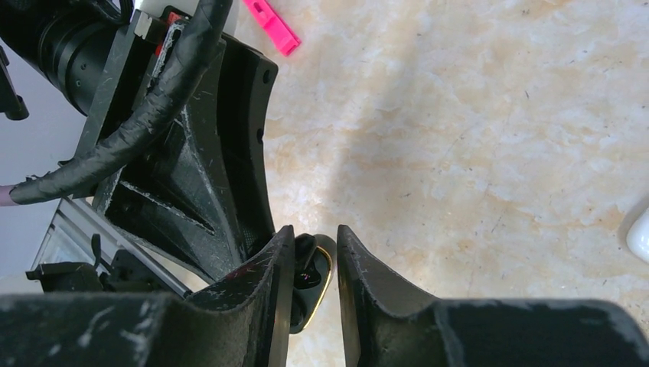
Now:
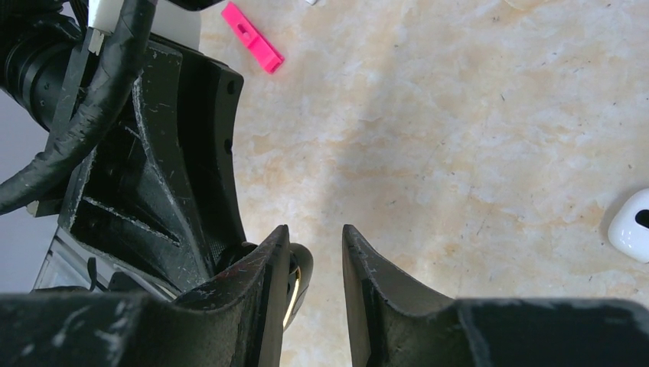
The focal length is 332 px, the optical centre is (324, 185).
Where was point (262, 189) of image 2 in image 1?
[273, 174]
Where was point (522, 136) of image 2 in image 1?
[544, 135]
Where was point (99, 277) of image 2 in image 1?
[103, 254]
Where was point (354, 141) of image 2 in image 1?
[370, 131]
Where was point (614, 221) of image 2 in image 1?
[633, 226]
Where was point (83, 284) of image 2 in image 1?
[86, 260]
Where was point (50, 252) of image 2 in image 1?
[52, 226]
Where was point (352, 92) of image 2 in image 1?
[370, 80]
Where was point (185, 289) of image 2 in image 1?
[211, 276]
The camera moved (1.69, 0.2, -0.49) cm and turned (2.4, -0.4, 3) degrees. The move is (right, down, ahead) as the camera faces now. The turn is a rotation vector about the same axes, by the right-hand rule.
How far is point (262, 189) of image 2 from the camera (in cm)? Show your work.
In image 1: (273, 174)
Lens distortion: small
With the camera's turn undone = (273, 174) rotated by (-2.4, 0.4, -3) degrees = (275, 191)
Disparity in x = 275 - 262 = 13 px
Pixels from centre = 275 - 324 = -49 px
Depth = (focal length * move right - pixels from centre * move ahead) / disparity = (332 * 1.69 - (-49) * (-0.49)) / 13 = (561.08 - 24.01) / 13 = 537.07 / 13 = 41.3 cm
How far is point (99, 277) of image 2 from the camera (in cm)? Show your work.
In image 1: (103, 254)
Lens distortion: small
With the camera's turn undone = (103, 254) rotated by (-2.4, 0.4, -3) degrees = (108, 280)
Disparity in x = 108 - 99 = 9 px, too small to triangulate
Depth by eye: about 52.1 cm
